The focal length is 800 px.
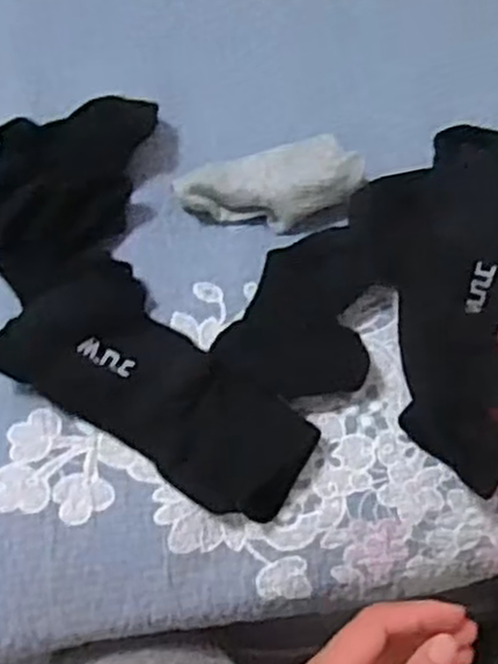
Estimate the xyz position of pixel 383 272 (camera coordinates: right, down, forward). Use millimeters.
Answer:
(89, -39, 520)

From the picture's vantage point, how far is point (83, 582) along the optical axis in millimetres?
456

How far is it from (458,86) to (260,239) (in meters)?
0.215

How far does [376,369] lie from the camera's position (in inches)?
19.21

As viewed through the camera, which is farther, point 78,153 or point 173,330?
point 78,153

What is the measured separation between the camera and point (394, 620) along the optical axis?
361 millimetres

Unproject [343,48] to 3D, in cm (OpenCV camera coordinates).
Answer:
(7.8, -23.3, 65.7)

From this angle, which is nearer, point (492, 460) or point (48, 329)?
point (492, 460)

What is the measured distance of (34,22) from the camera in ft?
2.198

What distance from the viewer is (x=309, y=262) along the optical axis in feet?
1.708

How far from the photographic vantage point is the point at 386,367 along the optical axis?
0.487 metres

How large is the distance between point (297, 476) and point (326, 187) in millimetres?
196

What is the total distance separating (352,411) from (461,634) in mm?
149

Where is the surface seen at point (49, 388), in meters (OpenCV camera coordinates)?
(-0.115, 0.033, 0.476)

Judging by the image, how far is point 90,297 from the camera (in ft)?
1.656

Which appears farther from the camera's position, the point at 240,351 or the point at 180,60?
the point at 180,60

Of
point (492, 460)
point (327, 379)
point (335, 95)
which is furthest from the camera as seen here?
point (335, 95)

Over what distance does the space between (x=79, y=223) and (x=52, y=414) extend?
0.129m

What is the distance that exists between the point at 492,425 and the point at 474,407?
0.055ft

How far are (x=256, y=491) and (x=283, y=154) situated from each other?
0.233m

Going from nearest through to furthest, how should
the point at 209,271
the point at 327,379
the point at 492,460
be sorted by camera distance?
the point at 492,460, the point at 327,379, the point at 209,271

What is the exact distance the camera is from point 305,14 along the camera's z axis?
0.676m

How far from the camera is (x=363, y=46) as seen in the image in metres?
0.656
